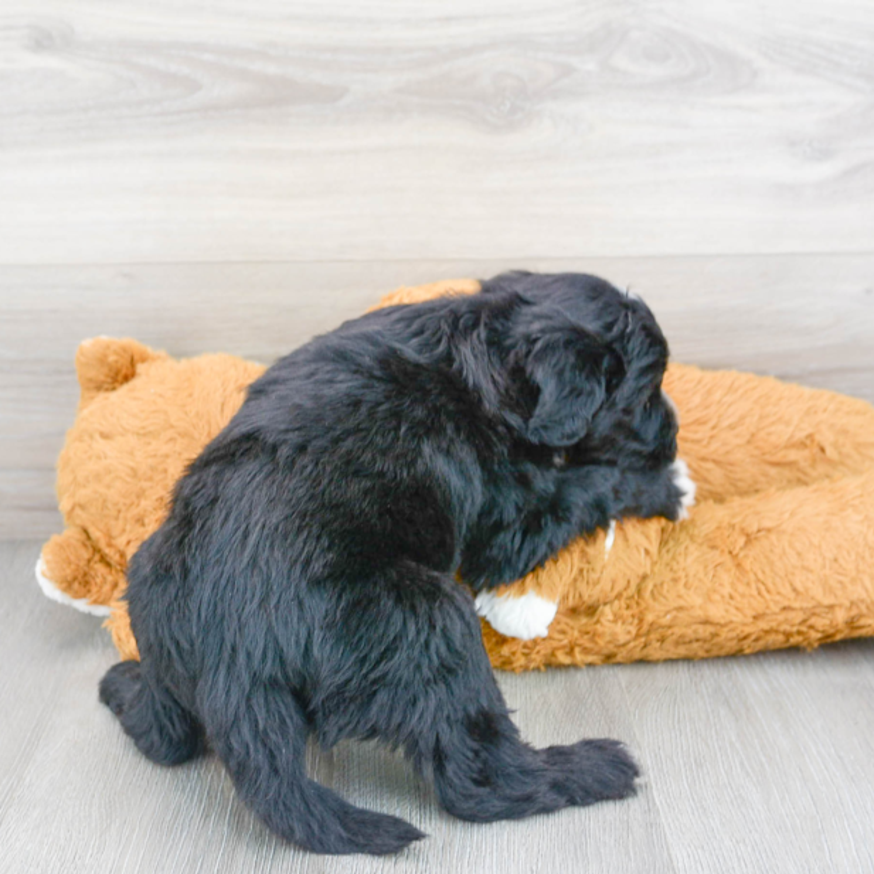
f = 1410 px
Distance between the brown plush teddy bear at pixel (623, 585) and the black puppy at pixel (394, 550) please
0.179 m
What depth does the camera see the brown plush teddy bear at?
0.828 m
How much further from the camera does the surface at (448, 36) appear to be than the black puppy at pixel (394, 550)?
0.180 m
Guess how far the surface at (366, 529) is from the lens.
0.708 m
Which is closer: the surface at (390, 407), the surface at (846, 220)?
the surface at (390, 407)
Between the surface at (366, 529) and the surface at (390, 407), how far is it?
0.069 m
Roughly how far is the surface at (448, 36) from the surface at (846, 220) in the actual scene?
0.288 m
